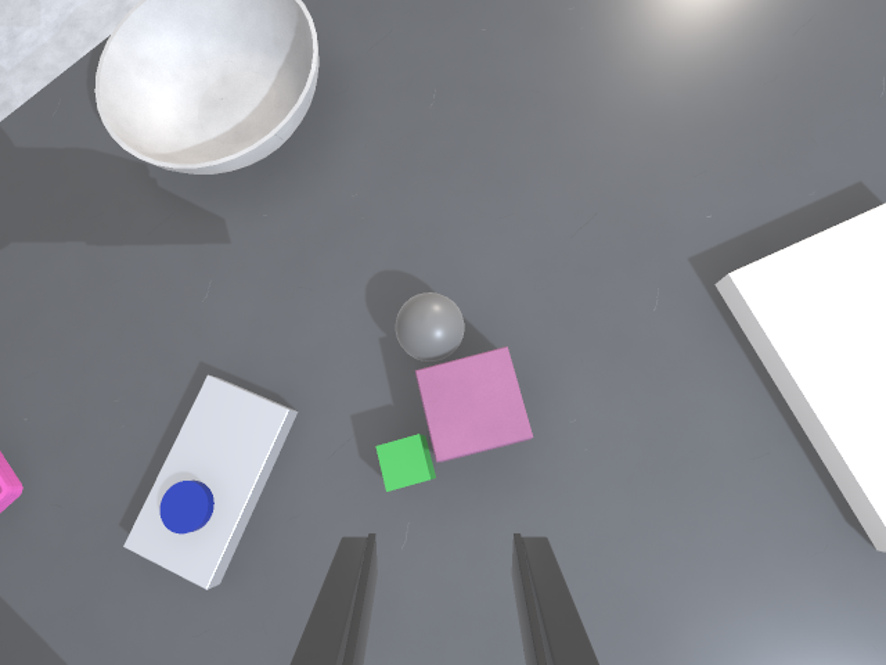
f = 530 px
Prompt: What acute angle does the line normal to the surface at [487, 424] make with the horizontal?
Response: 90°.

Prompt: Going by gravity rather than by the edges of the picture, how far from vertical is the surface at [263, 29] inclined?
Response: 45°.

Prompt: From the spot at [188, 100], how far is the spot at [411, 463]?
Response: 31.6 centimeters.

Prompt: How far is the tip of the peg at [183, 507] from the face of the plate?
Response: 0.7 centimeters.

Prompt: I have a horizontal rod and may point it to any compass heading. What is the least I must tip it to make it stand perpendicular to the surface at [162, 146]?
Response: 42°.

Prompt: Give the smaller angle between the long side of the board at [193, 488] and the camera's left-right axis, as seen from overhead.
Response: 68°.

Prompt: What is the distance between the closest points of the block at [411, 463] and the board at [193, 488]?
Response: 6.1 centimeters.

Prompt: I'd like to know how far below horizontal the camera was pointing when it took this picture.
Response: 75°.

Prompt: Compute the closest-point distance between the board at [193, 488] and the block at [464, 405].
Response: 8.2 centimeters.

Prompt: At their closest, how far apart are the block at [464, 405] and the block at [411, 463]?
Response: 0.6 centimeters.

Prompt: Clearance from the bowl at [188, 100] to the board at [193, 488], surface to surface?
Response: 12.9 centimeters.

